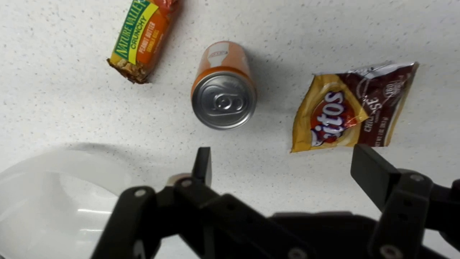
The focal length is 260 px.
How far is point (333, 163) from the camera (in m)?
0.384
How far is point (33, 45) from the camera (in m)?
0.292
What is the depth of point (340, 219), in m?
0.093
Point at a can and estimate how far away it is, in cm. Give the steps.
Pixel: (224, 91)
Opposite edges: (191, 95), (250, 77)
Span in pixels = √((250 − 191)² + (95 − 77)²) = 62 px
Real span ≈ 4.8 cm
Distance from the camera = focal length × real span ÷ span in pixels = 260 × 4.8 ÷ 62 = 20.1 cm
